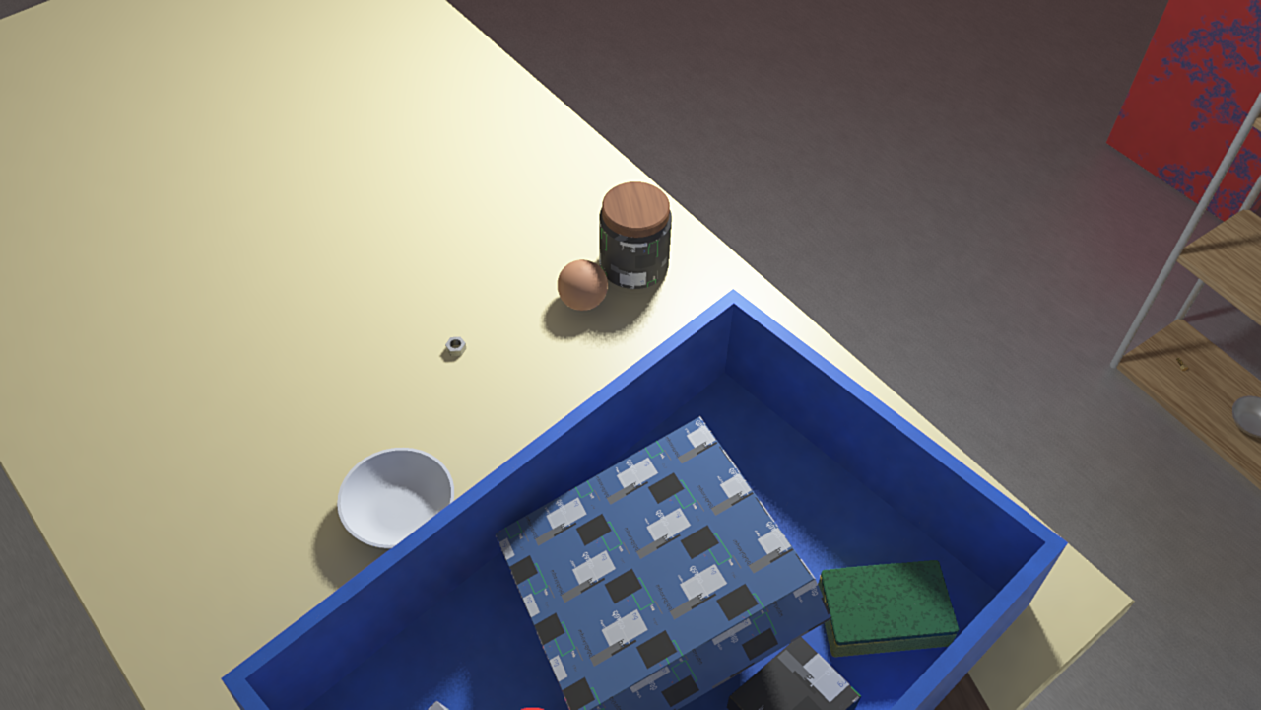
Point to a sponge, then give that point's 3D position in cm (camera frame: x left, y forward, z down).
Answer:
[888, 608], at (-23.6, 110.2, 23.2)

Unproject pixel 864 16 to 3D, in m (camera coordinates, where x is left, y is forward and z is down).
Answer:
(-0.588, 3.026, -0.850)

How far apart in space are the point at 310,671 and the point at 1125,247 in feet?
6.83

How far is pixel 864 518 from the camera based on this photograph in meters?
1.20

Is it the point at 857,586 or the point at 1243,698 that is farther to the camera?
the point at 1243,698

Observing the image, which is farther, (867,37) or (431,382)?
(867,37)

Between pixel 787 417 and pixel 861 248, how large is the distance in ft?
4.46

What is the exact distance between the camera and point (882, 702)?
3.549ft

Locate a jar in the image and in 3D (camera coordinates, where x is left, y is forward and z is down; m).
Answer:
(634, 235), at (-0.005, 1.304, -0.129)

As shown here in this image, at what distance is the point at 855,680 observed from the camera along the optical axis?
1.09 meters

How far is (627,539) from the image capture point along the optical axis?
1057 mm

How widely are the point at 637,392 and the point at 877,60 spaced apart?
199.1cm

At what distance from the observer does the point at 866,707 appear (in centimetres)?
107.9

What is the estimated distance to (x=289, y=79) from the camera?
1.59 m

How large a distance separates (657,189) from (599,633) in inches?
21.11

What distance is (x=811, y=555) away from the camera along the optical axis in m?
1.17

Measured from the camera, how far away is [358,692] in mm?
1078

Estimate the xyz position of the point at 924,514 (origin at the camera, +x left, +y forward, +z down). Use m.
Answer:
(-0.285, 1.169, 0.154)

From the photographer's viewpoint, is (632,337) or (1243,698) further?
(1243,698)
